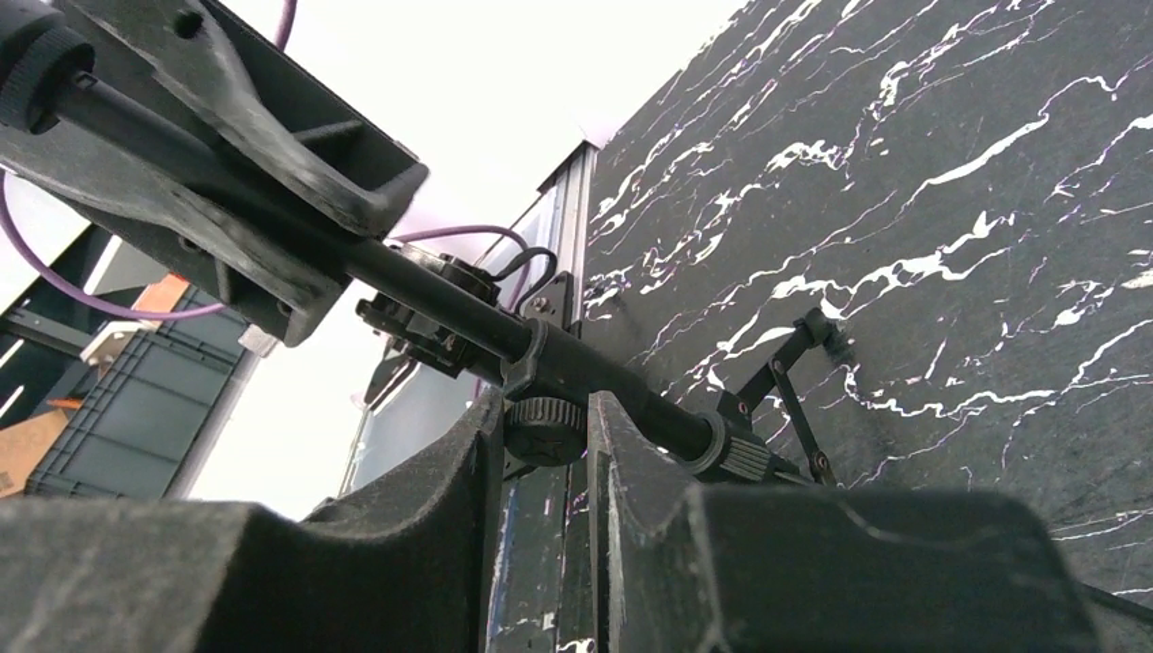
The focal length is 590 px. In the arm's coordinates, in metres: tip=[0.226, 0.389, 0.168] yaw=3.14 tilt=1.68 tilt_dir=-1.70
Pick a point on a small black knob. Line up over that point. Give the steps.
Small black knob: at (545, 436)
Where the gripper would land: (546, 402)
Gap right in the picture ≈ -0.002 m
Gap up in the picture ≈ -0.009 m
Picture right, in the arm's axes = (cos(yaw), sin(yaw)) = (cos(3.14), sin(3.14)) = (-1.000, 0.002)
Picture up, in the arm's axes = (-sin(yaw), cos(yaw)) = (-0.002, -1.000)
Move = gap right × picture right + gap up × picture up = -0.002 × (-1.000, 0.002) + (-0.009) × (-0.002, -1.000) = (0.002, 0.009) m
Goal = tip + move = (0.226, 0.389) + (0.002, 0.009) = (0.228, 0.398) m
Distance to move = √(0.002² + 0.009²) = 0.009 m
Lined up already (within 0.02 m)? 0.009 < 0.02, so yes
